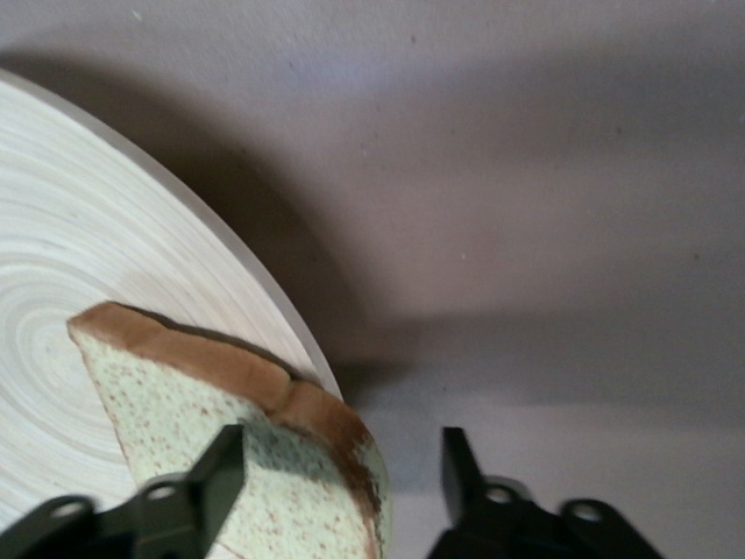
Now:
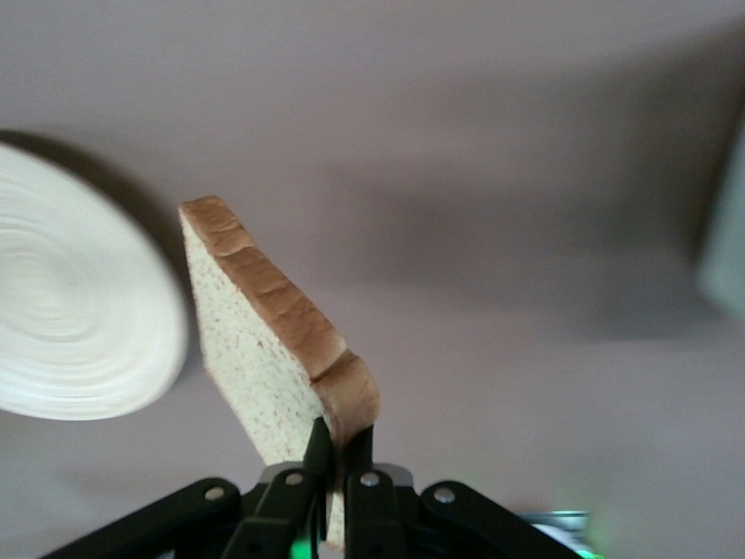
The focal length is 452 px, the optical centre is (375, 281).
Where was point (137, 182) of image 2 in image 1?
[263, 143]
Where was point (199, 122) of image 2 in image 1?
out of view
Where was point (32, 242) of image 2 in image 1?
[65, 288]
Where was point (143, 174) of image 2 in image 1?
[276, 121]
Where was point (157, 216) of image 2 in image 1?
[304, 223]
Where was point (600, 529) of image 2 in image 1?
out of view
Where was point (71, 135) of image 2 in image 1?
[123, 41]
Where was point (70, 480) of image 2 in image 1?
out of view
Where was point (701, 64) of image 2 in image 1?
out of view
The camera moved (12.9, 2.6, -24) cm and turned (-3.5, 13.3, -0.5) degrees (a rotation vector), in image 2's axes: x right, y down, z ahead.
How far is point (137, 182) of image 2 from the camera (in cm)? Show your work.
Same point in image 1: (263, 143)
Lens distortion: small
With the camera's turn undone = (263, 143) rotated by (3.5, -13.3, 0.5) degrees = (140, 96)
Parallax in y = 96 - 182 = -86 px
Pixels from centre = 96 - 281 = -185 px
Depth = (focal length * move down - pixels from centre * move ahead) / parallax = (452 * 2.6 - (-185) * (-24)) / (-86) = (1175.2 - 4440) / (-86) = -3264.8 / (-86) = 38.0 cm
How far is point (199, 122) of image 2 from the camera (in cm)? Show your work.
Same point in image 1: out of view, so can't triangulate
Depth by eye: about 36.0 cm
